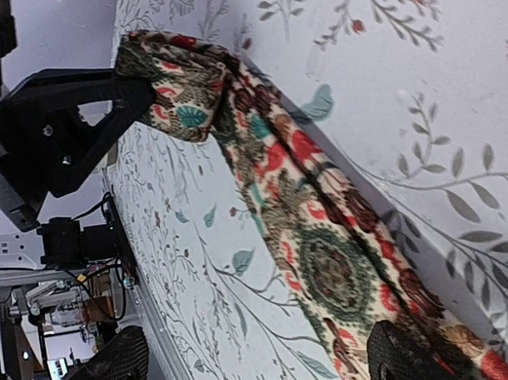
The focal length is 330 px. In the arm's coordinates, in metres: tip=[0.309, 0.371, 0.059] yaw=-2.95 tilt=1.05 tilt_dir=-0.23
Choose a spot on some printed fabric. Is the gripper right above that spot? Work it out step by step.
Printed fabric: pixel (345, 270)
Where the gripper would land: (342, 305)
Offset right in the picture ~ 0.000 m
Offset up in the picture ~ 0.014 m
Picture right, in the arm's axes = (cos(yaw), sin(yaw)) = (cos(-2.95), sin(-2.95)) = (-0.982, -0.190)
Picture up, in the arm's axes = (-sin(yaw), cos(yaw)) = (0.190, -0.982)
Move = offset right * picture right + offset up * picture up = 0.000 * (-0.982, -0.190) + 0.014 * (0.190, -0.982) = (0.003, -0.014) m
Target = tip + move = (0.309, 0.371) + (0.003, -0.014) = (0.312, 0.357) m
Length of the move = sqrt(0.003**2 + (-0.014)**2) = 0.014 m
Lined up (within 0.02 m)? 0.014 < 0.02, so yes
